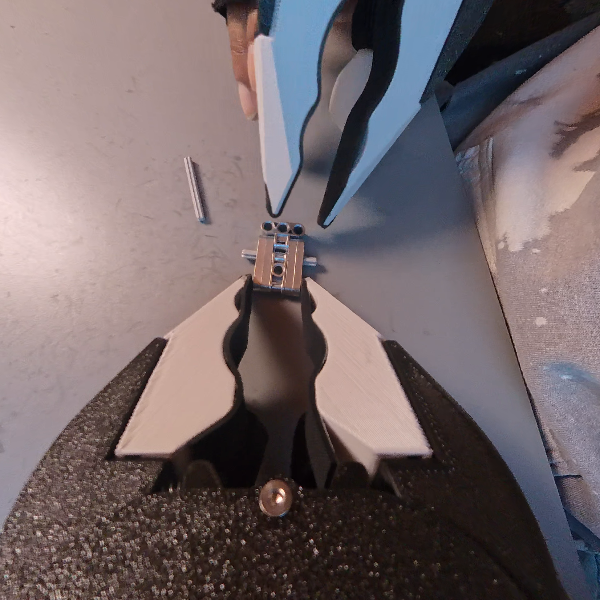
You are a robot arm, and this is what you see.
1. If you measured from the camera, how much farther would the spot at (467, 258) be than the spot at (408, 52)?
approx. 54 mm
2. Farther one, the spot at (391, 55) or the spot at (526, 211)?
the spot at (526, 211)
3. In this picture, how far from the camera is the spot at (369, 156)?
approx. 137 mm
